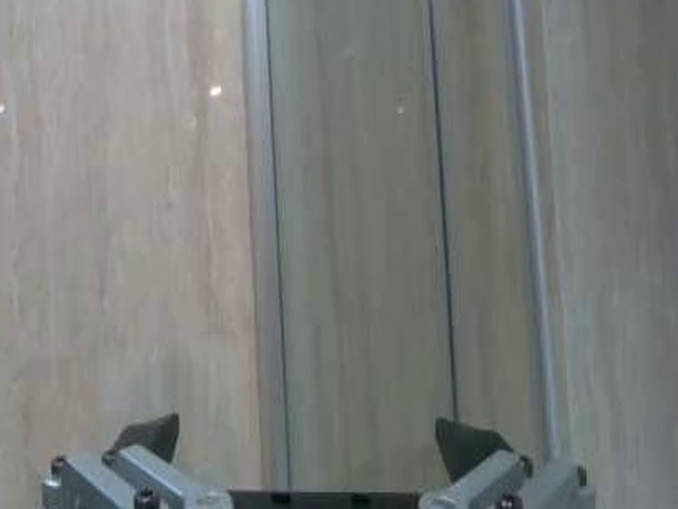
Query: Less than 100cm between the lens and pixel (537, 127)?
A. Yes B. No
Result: B
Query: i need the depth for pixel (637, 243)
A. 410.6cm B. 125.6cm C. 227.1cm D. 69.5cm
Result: B
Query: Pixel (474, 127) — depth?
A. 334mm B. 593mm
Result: B
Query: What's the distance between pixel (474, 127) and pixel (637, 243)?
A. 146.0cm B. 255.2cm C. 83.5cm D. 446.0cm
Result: C
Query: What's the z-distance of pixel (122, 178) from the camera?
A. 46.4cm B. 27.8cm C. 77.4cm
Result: C
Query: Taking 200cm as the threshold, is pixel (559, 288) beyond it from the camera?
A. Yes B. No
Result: B
